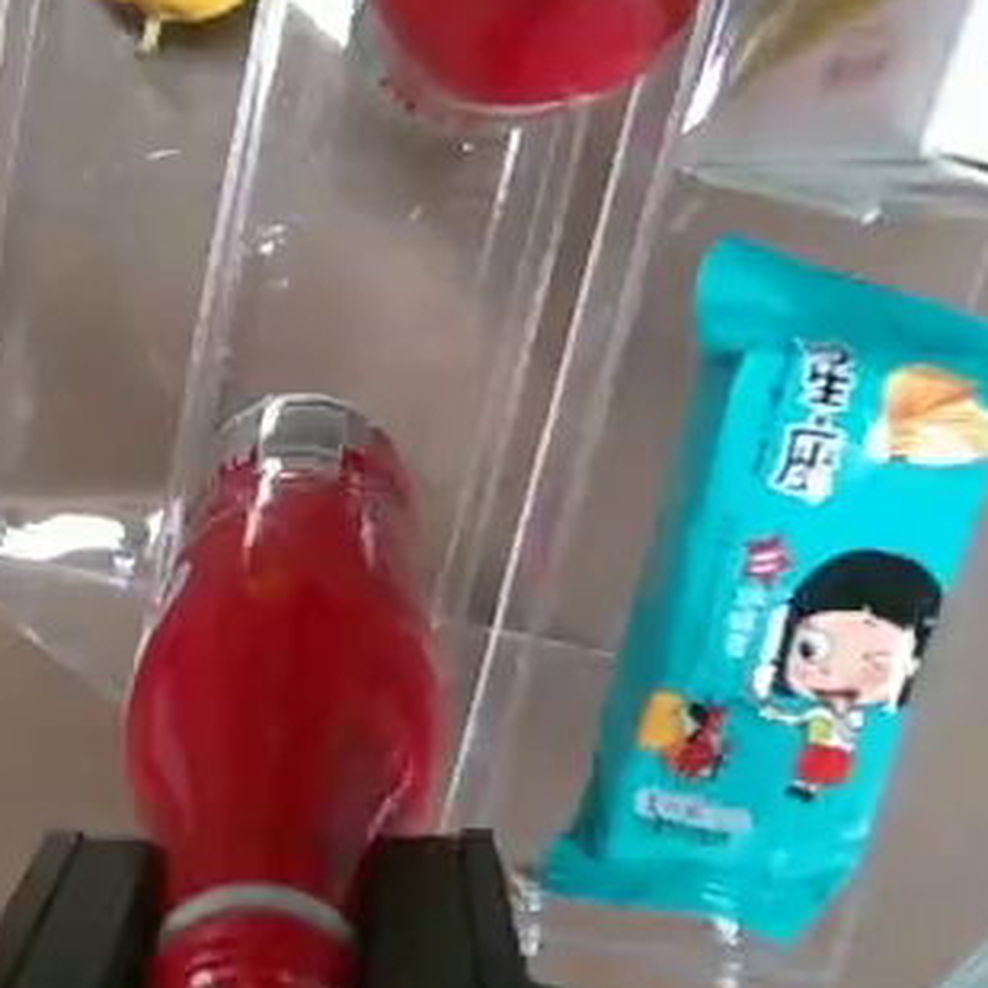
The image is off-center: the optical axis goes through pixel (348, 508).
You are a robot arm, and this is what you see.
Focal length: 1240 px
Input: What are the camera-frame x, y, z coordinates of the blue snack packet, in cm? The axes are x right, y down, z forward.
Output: 8.1, -1.6, 19.8
